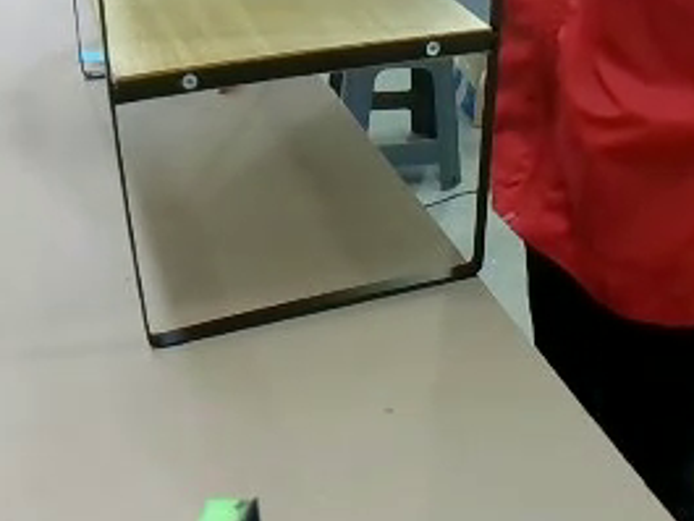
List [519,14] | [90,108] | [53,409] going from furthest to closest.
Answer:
[90,108]
[519,14]
[53,409]

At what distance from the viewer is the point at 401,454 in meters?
0.459

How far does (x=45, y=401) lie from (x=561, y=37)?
0.441 meters

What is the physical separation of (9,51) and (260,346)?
21.14 inches

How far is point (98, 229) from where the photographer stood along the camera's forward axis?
62.8cm

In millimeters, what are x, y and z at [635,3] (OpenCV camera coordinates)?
(184, -167, 575)

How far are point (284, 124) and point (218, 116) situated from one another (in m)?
0.059

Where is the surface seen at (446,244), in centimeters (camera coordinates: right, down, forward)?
(6.5, -1.0, 61.3)

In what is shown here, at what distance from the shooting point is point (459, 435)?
0.469 metres

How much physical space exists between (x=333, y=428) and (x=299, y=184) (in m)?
0.251

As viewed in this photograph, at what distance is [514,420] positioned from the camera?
1.566 ft

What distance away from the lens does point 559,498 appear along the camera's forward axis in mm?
431

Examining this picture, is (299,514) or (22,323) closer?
(299,514)

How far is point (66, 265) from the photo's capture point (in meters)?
0.592

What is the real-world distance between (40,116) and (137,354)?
341 mm

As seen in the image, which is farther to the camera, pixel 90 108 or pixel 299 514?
pixel 90 108

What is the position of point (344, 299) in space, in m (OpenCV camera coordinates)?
(-0.002, 0.023, 0.557)

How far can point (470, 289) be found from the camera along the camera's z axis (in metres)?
0.572

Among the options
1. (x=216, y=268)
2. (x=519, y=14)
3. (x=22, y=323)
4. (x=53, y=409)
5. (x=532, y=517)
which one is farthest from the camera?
(x=519, y=14)

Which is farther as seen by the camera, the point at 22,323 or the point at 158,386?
the point at 22,323

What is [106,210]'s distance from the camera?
2.126ft

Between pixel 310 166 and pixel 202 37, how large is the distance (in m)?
0.235

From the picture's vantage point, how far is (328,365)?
1.683ft
